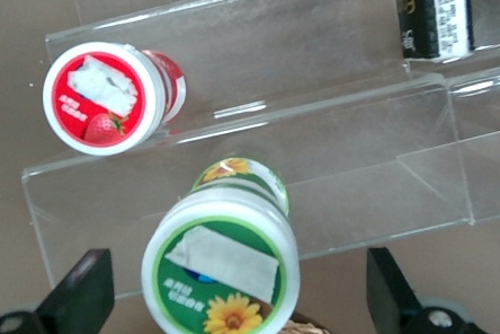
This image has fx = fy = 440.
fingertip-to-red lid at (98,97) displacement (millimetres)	left 70, up 50, forward 54
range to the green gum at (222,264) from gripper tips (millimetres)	14
